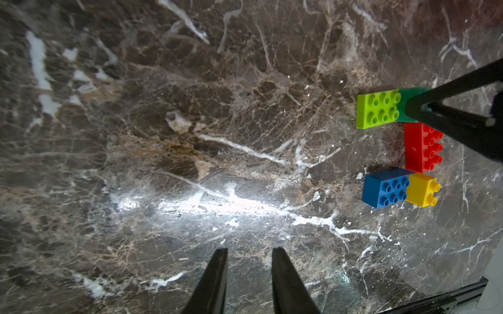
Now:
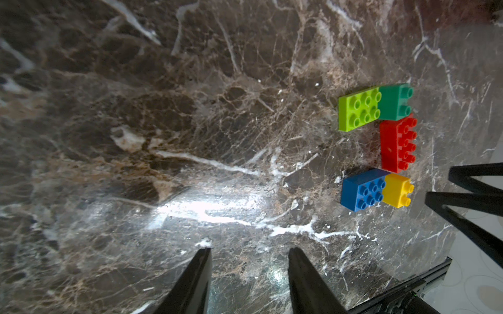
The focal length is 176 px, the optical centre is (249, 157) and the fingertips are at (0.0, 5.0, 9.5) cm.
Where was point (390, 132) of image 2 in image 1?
[415, 130]
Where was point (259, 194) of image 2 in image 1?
[284, 182]
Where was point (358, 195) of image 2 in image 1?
[381, 192]
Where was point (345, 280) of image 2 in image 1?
[366, 282]
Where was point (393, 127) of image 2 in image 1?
[418, 125]
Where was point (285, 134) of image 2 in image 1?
[310, 127]
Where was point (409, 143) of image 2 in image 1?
[436, 142]
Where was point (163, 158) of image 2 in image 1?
[204, 141]
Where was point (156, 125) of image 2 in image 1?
[200, 112]
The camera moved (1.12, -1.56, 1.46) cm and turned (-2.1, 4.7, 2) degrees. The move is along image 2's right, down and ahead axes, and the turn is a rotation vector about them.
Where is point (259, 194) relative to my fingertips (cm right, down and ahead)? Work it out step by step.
In image 1: (284, 182)
Lens distortion: small
With the camera's turn undone = (284, 182) rotated by (2.1, -4.7, -2) degrees = (270, 174)
Disparity in y = 174 − 194 = -20 px
Pixels from centre = 174 − 157 = 17 px
Depth = (focal length × move down − pixels from centre × move ahead) ÷ disparity = (176 × (-1.56) − 17 × 1.46) ÷ (-20) = (-274.56 − 24.82) ÷ (-20) = -299.38 ÷ (-20) = 15.0 cm
Right of the camera ≈ 0.9 cm
Down from the camera ≈ 3.0 cm
From the fingertips = (right, down, depth) − fingertips = (0.9, 3.0, 15.0) − (0.0, 5.0, 9.5) = (0.9, -2.0, 5.5) cm
Is that point where the fingertips would close? no
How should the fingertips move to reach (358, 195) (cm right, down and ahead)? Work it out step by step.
In image 1: (381, 192)
Lens distortion: small
With the camera's turn undone = (381, 192) rotated by (2.1, -4.7, -2) degrees = (360, 180)
Disparity in y = 180 − 195 = -15 px
Pixels from centre = 180 − 157 = 23 px
Depth = (focal length × move down − pixels from centre × move ahead) ÷ disparity = (176 × (-1.56) − 23 × 1.46) ÷ (-15) = (-274.56 − 33.58) ÷ (-15) = -308.14 ÷ (-15) = 20.5 cm
Right of the camera ≈ 12.8 cm
Down from the camera ≈ 4.2 cm
From the fingertips = (right, down, depth) − fingertips = (12.8, 4.2, 20.5) − (0.0, 5.0, 9.5) = (12.8, -0.8, 11.0) cm
Is that point where the fingertips would close? no
